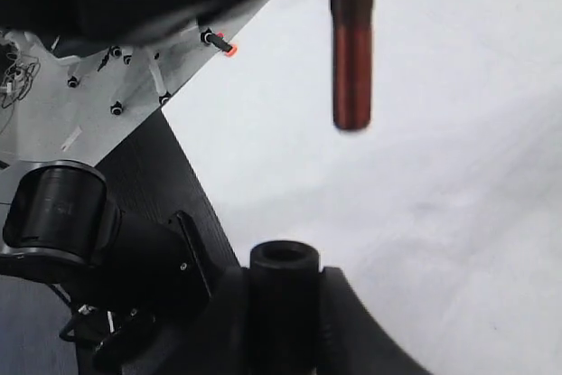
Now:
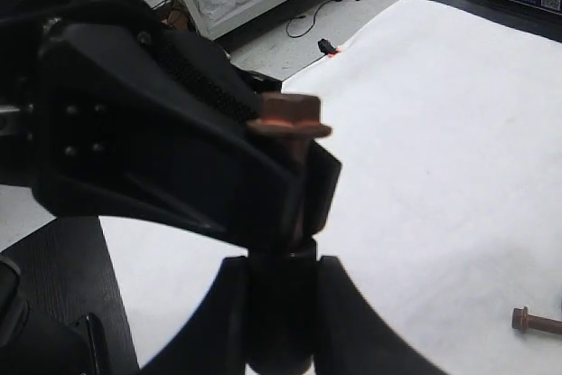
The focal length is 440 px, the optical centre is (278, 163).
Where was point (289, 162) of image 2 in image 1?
moved
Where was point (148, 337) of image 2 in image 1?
[237, 226]
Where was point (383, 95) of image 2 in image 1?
out of view
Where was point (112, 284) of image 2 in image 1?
[194, 183]
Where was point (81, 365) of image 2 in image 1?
[181, 256]
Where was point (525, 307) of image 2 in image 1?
out of view
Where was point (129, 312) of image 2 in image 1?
[215, 206]
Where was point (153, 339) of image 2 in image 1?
[242, 226]
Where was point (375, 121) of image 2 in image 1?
out of view
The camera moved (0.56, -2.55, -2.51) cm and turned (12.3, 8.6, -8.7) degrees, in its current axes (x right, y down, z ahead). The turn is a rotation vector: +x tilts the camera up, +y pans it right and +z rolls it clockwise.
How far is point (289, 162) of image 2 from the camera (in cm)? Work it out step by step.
Match in image 1: it moved, so can't triangulate
Estimated depth ≈ 9.8 cm
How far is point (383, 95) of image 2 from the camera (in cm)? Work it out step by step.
Match in image 1: out of view, so can't triangulate
Estimated depth ≈ 48.3 cm
